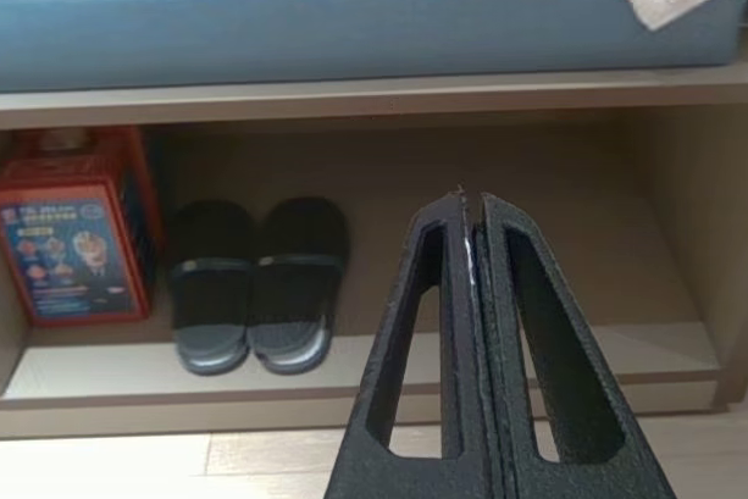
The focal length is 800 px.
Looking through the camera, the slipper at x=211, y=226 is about 100 centimetres away.
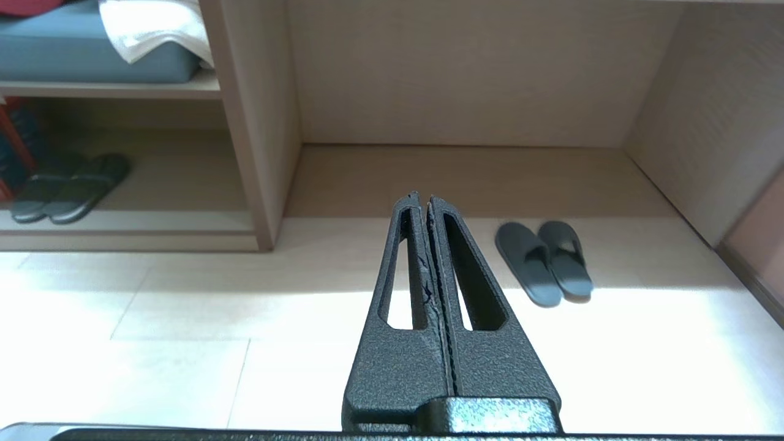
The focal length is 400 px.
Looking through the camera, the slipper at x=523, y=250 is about 97 centimetres away.
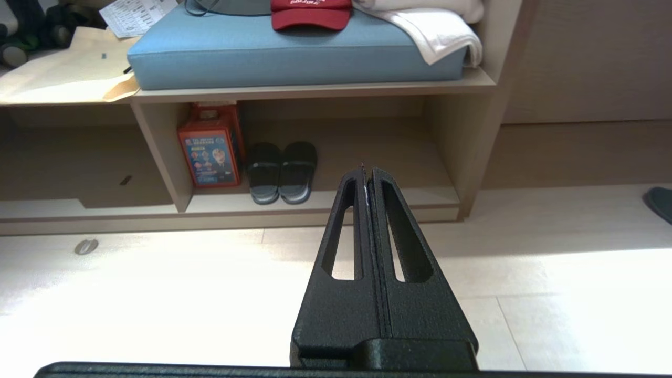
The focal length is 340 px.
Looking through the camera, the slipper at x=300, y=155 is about 110 centimetres away.
